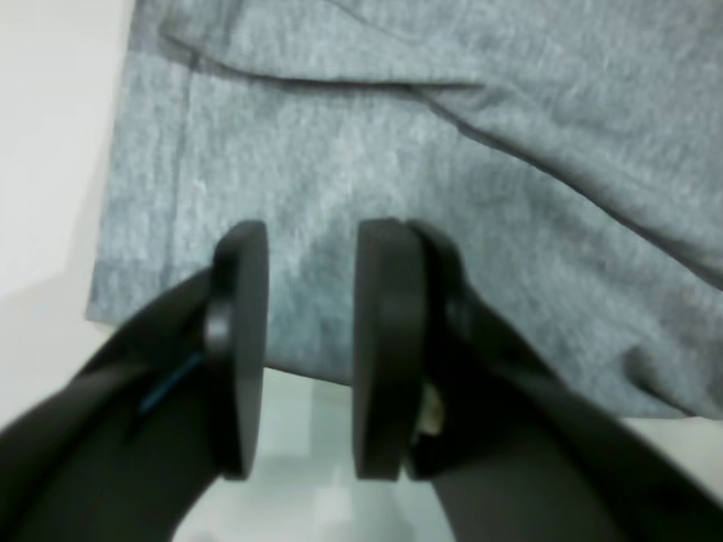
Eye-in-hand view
Q: Distance of the surface at (280, 371) from the lens in millimeters? No need to be exact. Answer in JSON.
A: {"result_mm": 173}
Q: how much deeper in the frame is the surface at (305, 164) than the surface at (31, 400)
Measure in millimeters. No need to be exact. Answer in JSON.
A: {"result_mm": 33}
Q: how far away is the surface at (305, 164) from the surface at (621, 57)
Measure in millimeters. No need to be exact. Answer in JSON.
A: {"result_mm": 141}
Q: please estimate depth for the surface at (621, 57)
Measure in millimeters. No need to be exact. Answer in JSON.
A: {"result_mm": 239}
Q: Which has the larger distance to the camera, the surface at (301, 461) or the surface at (186, 425)? Answer in JSON.
A: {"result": "surface at (301, 461)"}
Q: Range to the surface at (280, 101) in millimeters? No need to be exact. Answer in JSON.
A: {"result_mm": 177}
Q: Compute the norm of the vector from the surface at (186, 425) to the surface at (280, 101). Measure in millimeters. No need to be exact. Answer in JSON.
A: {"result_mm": 116}
